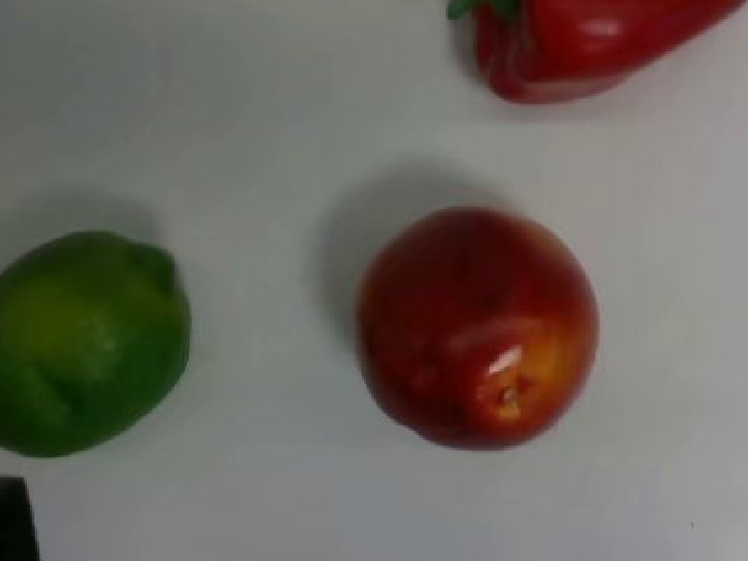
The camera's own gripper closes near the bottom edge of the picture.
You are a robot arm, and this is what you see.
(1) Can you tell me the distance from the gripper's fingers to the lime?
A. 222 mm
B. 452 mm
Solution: A. 222 mm
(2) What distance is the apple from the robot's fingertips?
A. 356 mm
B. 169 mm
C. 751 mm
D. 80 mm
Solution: B. 169 mm
